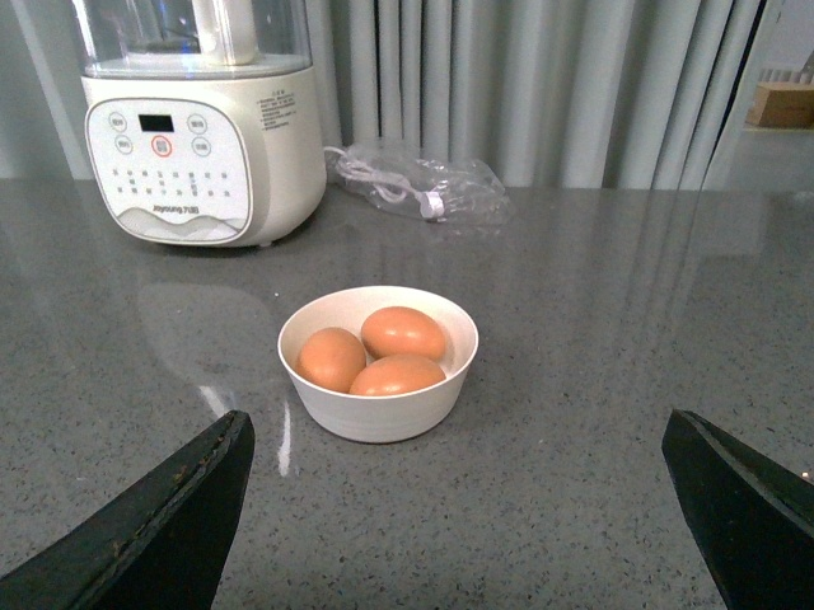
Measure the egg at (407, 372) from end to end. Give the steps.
Real size: about 5.0 cm
Opposite edges: (353, 380), (440, 368)
Size in the image = sqrt((440 - 353)^2 + (380 - 368)^2) = 88 px
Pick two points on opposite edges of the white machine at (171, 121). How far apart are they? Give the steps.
Real size: about 21.3 cm
Opposite edges: (85, 130), (317, 108)
Size in the image = sqrt((317 - 85)^2 + (130 - 108)^2) = 233 px
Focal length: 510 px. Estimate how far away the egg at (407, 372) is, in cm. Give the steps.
Depth = focal length * real size / size in the image = 510 * 5.0 / 88 = 29.0 cm
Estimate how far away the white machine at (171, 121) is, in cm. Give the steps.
Depth = focal length * real size / size in the image = 510 * 21.3 / 233 = 46.6 cm
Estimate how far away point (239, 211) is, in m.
0.467
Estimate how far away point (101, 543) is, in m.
0.065
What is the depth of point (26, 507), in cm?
25.0
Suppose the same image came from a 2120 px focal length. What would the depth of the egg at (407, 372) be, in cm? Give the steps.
Depth = focal length * real size / size in the image = 2120 * 5.0 / 88 = 120.5 cm
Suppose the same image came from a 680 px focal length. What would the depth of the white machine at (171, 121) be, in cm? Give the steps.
Depth = focal length * real size / size in the image = 680 * 21.3 / 233 = 62.2 cm
